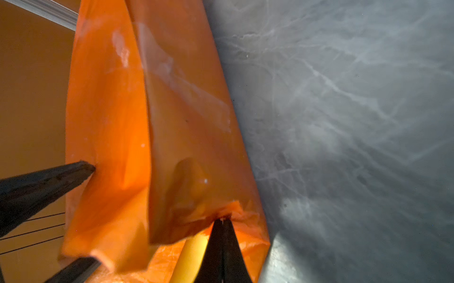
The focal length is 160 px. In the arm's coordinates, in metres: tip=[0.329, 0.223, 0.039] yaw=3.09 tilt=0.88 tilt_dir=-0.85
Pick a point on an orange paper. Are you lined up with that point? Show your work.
Orange paper: pixel (152, 125)
Where the gripper would land, going straight down: (242, 215)
Error right in the image ≈ 0.008 m (as if seen from straight overhead; perspective puts the point's pixel left of the landing spot)
Error up in the image ≈ 0.050 m
Image right, in the arm's axes = (cos(yaw), sin(yaw)) = (cos(3.09), sin(3.09)) = (-0.999, 0.052)
Image up, in the arm's axes = (-sin(yaw), cos(yaw)) = (-0.052, -0.999)
Move = error right * image right + error up * image up = 0.008 * (-0.999, 0.052) + 0.050 * (-0.052, -0.999) = (-0.011, -0.050) m
New position = tip + move = (0.329, 0.223) + (-0.011, -0.050) = (0.318, 0.173) m
Distance to move = sqrt((-0.011)^2 + (-0.050)^2) = 0.051 m
Lined up (within 0.02 m)? 0.051 >= 0.02, so no
